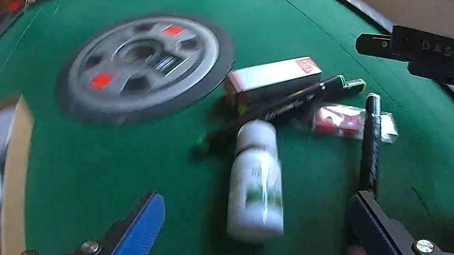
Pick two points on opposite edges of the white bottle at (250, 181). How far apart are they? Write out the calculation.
True size ≈ 3.3 cm
Opposite edges: (229, 181), (282, 181)
Size in pixels = 282 - 229 = 53 px
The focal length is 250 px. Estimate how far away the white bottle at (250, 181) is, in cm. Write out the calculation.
Distance from the camera = focal length * true size / size in pixels = 250 * 3.3 / 53 = 15.6 cm
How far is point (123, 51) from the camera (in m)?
0.273
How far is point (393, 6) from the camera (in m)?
0.993
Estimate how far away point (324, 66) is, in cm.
29.2
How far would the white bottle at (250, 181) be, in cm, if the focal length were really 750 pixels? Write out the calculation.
Distance from the camera = focal length * true size / size in pixels = 750 * 3.3 / 53 = 46.7 cm
